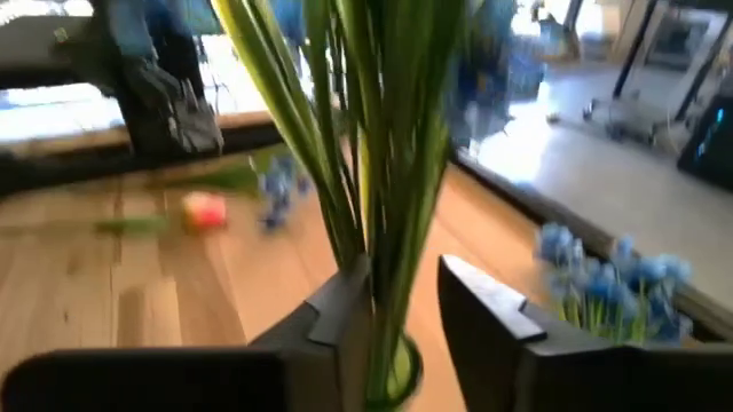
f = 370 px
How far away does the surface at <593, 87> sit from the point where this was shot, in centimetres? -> 399.9 cm
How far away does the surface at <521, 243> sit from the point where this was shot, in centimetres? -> 40.4 cm
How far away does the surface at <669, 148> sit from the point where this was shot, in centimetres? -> 281.0 cm
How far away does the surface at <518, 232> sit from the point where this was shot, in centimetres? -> 41.7 cm
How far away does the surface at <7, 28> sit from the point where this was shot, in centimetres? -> 84.9 cm
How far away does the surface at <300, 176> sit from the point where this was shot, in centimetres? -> 49.1 cm
